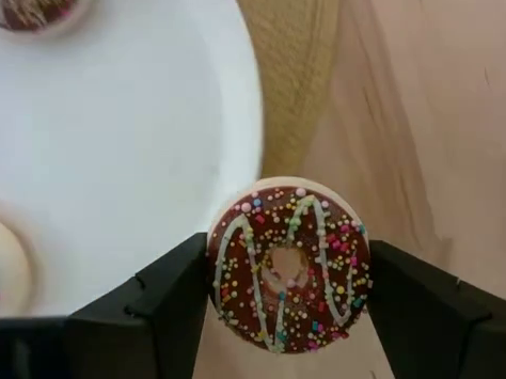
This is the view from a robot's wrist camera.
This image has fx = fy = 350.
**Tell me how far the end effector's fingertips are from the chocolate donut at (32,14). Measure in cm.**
11.8 cm

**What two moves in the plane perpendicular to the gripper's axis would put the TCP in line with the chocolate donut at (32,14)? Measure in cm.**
left 8.7 cm, up 7.2 cm

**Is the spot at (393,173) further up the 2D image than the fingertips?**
yes

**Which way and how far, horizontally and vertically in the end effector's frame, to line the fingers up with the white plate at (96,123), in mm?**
left 69 mm, up 35 mm

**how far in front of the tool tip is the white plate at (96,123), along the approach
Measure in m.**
0.030 m

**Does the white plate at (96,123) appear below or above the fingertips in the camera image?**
above

